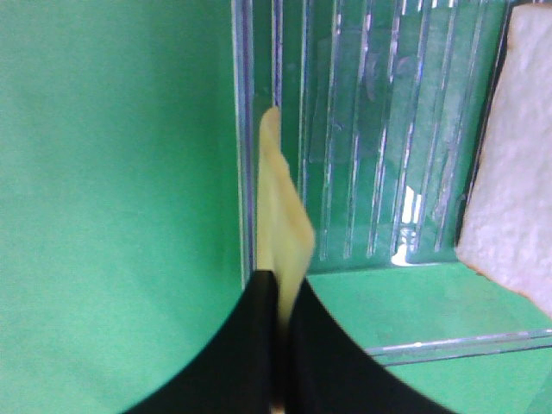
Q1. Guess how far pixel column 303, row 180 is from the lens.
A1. 7.0 in

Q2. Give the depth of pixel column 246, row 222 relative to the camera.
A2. 7.1 in

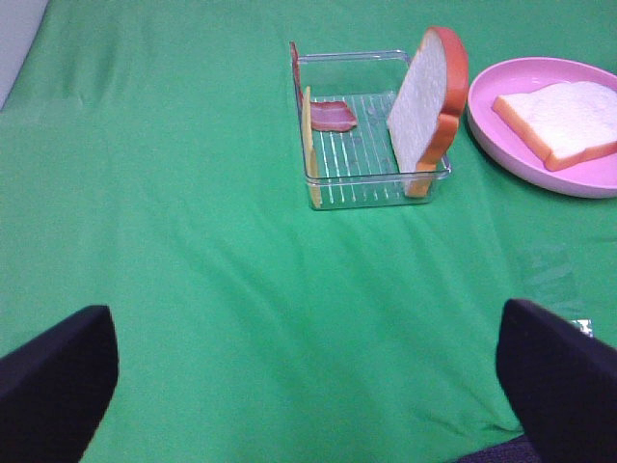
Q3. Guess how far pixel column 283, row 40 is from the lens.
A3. 25.2 in

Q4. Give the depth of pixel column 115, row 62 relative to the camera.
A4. 23.7 in

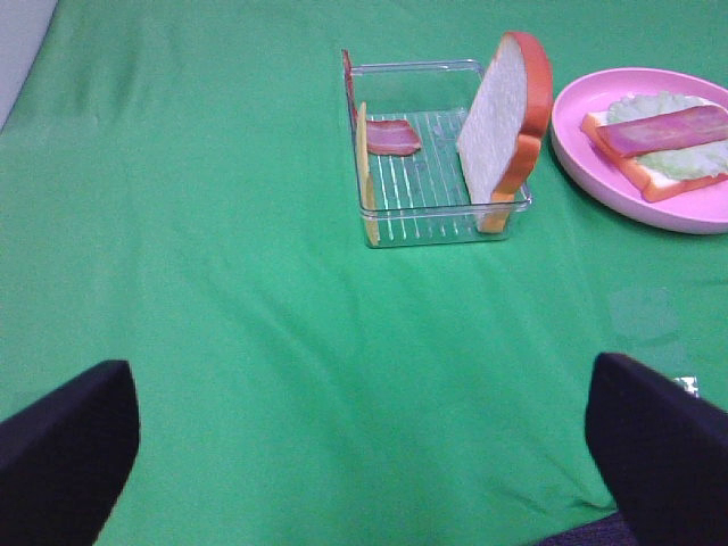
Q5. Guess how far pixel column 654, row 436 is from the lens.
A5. 3.8 in

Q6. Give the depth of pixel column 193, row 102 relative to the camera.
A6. 22.6 in

